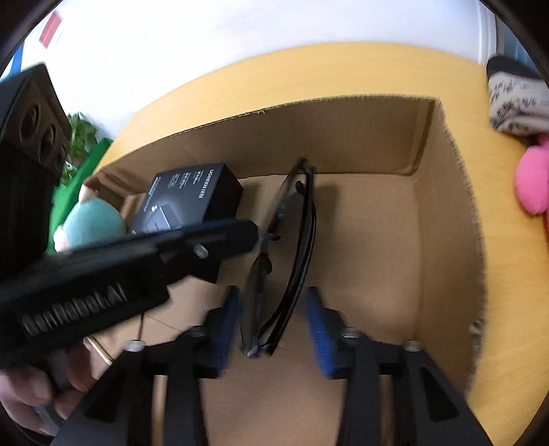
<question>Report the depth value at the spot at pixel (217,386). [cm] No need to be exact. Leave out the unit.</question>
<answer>14</answer>
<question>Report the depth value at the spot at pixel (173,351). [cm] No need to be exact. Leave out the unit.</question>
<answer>6</answer>
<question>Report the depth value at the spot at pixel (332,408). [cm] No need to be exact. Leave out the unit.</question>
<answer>11</answer>
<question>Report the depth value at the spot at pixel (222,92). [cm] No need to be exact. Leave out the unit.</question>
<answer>38</answer>
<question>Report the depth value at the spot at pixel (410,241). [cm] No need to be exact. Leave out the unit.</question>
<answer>14</answer>
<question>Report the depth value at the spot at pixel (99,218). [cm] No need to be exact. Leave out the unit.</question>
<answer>19</answer>
